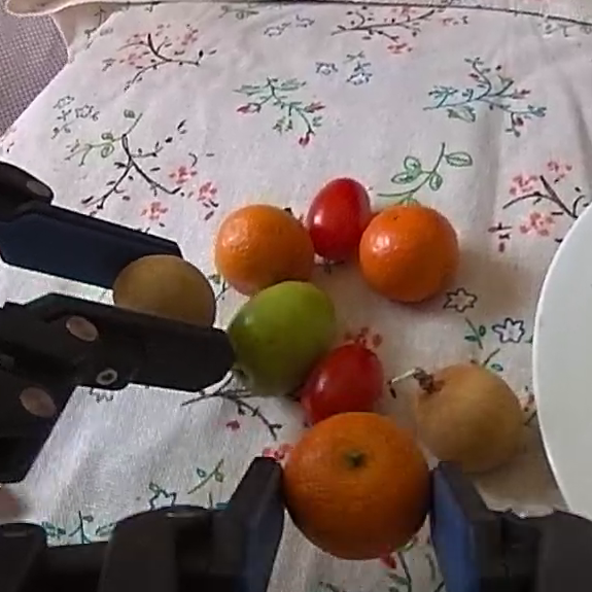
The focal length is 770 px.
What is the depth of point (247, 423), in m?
0.216
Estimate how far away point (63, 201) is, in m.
0.292
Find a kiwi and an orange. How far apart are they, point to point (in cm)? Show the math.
Kiwi: pixel (160, 285), depth ≈ 18.2 cm
Orange: pixel (354, 480), depth ≈ 13.0 cm
Offset across the image ≈ 5.8 cm
Depth offset = 18.2 − 13.0 = 5.2 cm
Total distance = √(offset across the image² + depth offset²) = √(5.8² + 5.2²) = 7.8 cm
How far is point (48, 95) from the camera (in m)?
0.346
